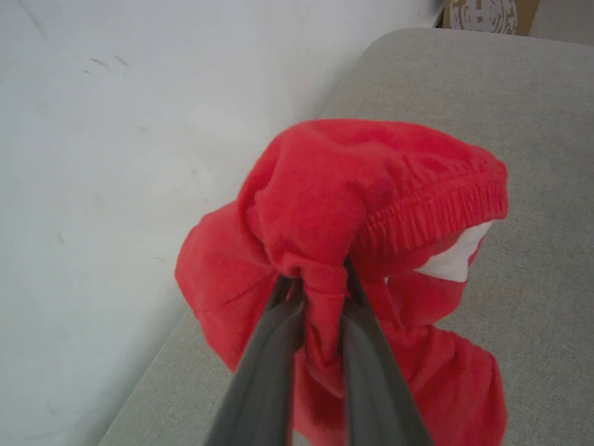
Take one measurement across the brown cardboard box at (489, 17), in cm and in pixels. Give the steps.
Actual size ~ 25.8 cm
Edge pixels: (443, 17), (533, 17)
Size in the image = 533 - 443 = 90 px
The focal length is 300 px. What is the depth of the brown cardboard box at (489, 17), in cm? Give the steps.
Distance = focal length * actual size / size in the image = 300 * 25.8 / 90 = 86.0 cm
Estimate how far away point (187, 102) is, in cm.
36.4
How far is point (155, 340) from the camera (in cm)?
47.0
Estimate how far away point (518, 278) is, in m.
0.295
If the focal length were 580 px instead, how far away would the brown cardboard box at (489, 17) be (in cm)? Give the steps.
Distance = focal length * actual size / size in the image = 580 * 25.8 / 90 = 166.3 cm
